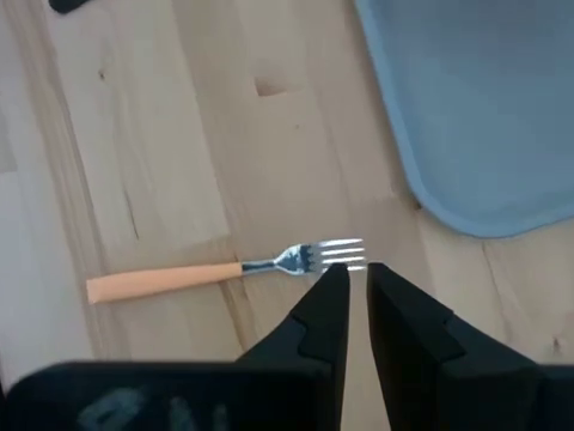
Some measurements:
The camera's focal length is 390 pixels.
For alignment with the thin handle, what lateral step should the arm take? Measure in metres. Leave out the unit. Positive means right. -0.144
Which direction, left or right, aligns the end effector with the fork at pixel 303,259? left
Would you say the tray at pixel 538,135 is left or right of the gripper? right
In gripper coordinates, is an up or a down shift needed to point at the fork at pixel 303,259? down
